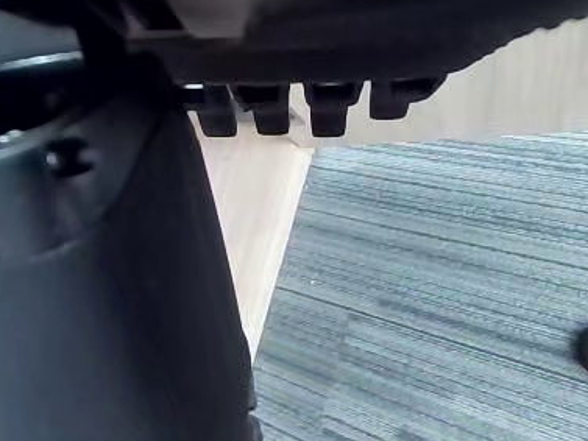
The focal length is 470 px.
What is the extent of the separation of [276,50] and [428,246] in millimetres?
615

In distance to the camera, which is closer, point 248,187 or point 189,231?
point 189,231

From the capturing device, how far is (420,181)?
26.25 inches

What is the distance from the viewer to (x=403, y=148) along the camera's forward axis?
686mm

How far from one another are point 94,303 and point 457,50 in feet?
0.189

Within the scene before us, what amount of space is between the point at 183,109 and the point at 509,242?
61.4cm

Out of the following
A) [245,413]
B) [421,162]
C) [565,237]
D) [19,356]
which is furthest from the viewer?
[421,162]

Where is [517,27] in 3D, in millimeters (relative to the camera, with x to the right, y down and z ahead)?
(29, -25, 61)

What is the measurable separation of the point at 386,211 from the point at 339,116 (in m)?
0.548

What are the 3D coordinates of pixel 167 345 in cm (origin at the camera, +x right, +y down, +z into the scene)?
(-1.7, 1.6, 6.2)

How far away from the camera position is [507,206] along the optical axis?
2.030 ft

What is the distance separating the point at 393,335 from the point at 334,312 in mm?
86

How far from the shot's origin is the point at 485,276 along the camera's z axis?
61.4cm

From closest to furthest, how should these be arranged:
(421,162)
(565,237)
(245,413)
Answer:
(245,413)
(565,237)
(421,162)

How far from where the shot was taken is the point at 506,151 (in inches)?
24.88

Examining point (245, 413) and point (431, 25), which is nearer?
point (431, 25)

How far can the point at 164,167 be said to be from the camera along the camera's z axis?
6.0cm

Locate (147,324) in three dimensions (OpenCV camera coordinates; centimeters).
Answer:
(-1.8, 1.3, 5.9)

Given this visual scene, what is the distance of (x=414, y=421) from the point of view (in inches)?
24.22

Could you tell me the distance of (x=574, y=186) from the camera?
1.950 feet

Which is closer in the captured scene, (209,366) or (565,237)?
(209,366)

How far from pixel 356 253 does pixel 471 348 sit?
189 millimetres

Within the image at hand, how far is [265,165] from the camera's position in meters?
0.692
